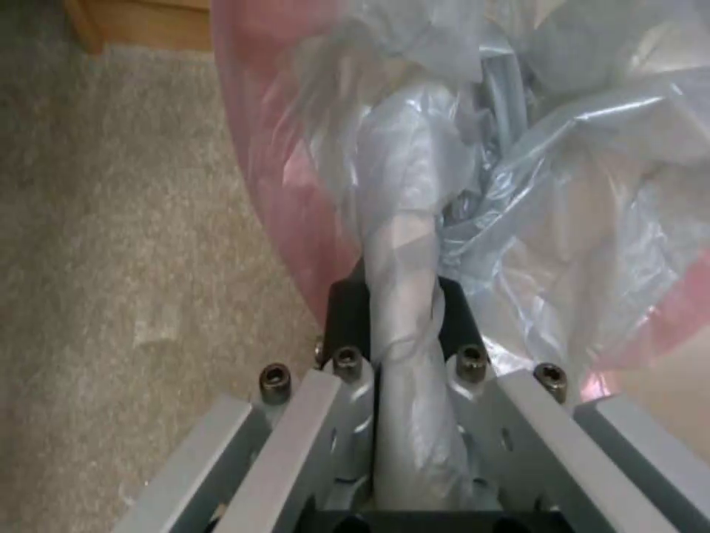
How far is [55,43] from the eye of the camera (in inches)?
14.97

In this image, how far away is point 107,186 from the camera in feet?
1.170

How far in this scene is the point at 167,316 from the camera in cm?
33.8

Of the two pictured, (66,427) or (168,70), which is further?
(168,70)

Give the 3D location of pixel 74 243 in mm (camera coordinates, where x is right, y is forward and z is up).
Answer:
(-265, 337, 17)

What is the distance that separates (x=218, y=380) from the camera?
335mm

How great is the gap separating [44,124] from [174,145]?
0.404 feet

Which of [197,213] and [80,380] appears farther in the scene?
[197,213]

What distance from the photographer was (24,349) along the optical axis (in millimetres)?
309

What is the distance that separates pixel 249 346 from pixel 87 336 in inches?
5.58

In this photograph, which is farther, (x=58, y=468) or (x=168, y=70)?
(x=168, y=70)

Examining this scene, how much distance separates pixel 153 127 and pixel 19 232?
13.9 cm

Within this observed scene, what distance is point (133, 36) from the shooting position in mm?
389

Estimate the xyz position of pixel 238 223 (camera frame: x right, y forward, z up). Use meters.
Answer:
(-0.121, 0.373, 0.034)

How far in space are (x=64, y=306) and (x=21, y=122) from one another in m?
0.154

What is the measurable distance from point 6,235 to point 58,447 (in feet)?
0.510

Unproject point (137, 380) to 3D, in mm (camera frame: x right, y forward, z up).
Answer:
(-195, 321, -76)

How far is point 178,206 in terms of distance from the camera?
36.6cm

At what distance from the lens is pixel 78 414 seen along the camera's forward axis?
0.306m

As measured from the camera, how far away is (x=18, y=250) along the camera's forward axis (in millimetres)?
326

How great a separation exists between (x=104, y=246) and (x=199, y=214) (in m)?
0.088
